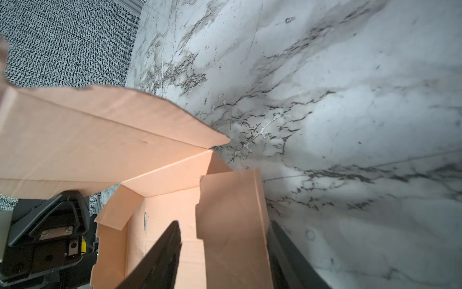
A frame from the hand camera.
Q: relative position of the box located at (93, 137) wrt fingertips in gripper coords
Round it.
A: Left: 0.07 meters, up: 0.05 meters and forward: 0.02 meters.
